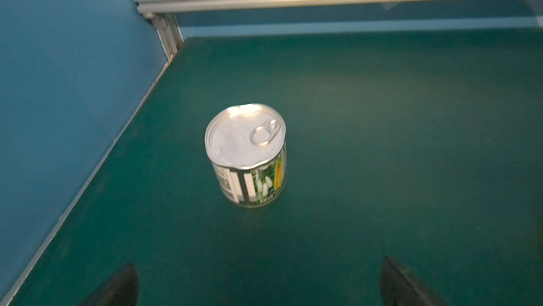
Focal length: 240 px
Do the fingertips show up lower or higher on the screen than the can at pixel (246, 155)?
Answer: lower
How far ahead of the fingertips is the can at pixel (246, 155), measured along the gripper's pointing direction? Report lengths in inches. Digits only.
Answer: 4.0
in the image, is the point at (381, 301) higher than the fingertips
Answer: no
